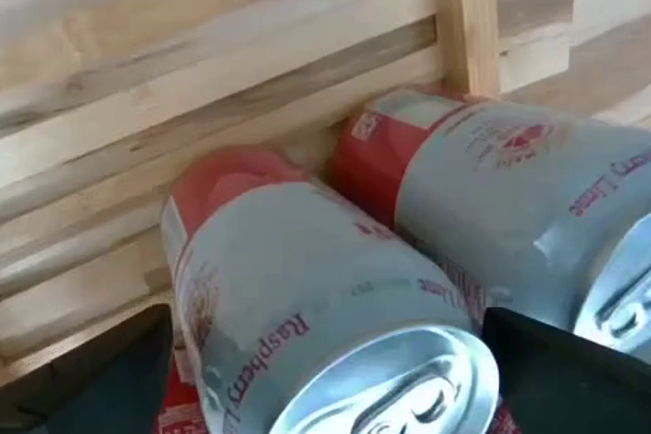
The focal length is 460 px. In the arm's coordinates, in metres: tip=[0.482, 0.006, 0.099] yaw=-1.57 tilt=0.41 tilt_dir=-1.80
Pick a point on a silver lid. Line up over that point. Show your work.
Silver lid: at (379, 429)
Where the gripper would land: (340, 322)
Gap right in the picture ≈ -0.003 m
Gap up in the picture ≈ -0.011 m
Picture right, in the arm's axes = (cos(yaw), sin(yaw)) = (cos(-1.57), sin(-1.57)) = (0.001, -1.000)
Picture up, in the arm's axes = (-sin(yaw), cos(yaw)) = (1.000, 0.001)
Move = gap right · picture right + gap up · picture up = -0.003 · (0.001, -1.000) + (-0.011) · (1.000, 0.001) = (-0.011, 0.003) m
New position = tip + move = (0.482, 0.006) + (-0.011, 0.003) = (0.471, 0.009) m
Length of the move = √((-0.011)² + 0.003²) = 0.011 m
Already lined up (within 0.02 m)? 0.011 < 0.02, so yes
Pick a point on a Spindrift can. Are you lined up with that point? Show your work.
Spindrift can: at (345, 369)
Where the gripper would land: (340, 322)
Gap right in the picture ≈ -0.013 m
Gap up in the picture ≈ 0.009 m (measured in the arm's xy plane; from this camera angle, the point appears below the landing spot)
Picture right, in the arm's axes = (cos(yaw), sin(yaw)) = (cos(-1.57), sin(-1.57)) = (0.001, -1.000)
Picture up, in the arm's axes = (-sin(yaw), cos(yaw)) = (1.000, 0.001)
Move = gap right · picture right + gap up · picture up = -0.013 · (0.001, -1.000) + 0.009 · (1.000, 0.001) = (0.009, 0.013) m
New position = tip + move = (0.482, 0.006) + (0.009, 0.013) = (0.491, 0.019) m
Length of the move = √(0.009² + 0.013²) = 0.016 m
Lined up (within 0.02 m)? 0.016 < 0.02, so yes
